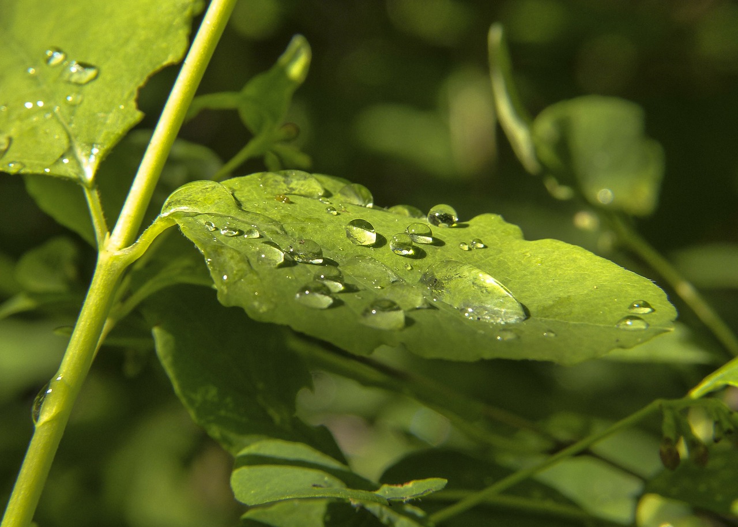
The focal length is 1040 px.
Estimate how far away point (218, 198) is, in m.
0.094
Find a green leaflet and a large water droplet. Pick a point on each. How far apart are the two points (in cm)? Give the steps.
Green leaflet: at (410, 281), depth ≈ 9.0 cm
Large water droplet: at (472, 292), depth ≈ 9.0 cm
Gap across the image ≈ 0.5 cm
Depth gap = 9.0 - 9.0 = 0.0 cm
Distance = √(gap across the image² + depth gap²) = √(0.5² + 0.0²) = 0.5 cm
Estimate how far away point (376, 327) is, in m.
0.085
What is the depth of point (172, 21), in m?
0.109
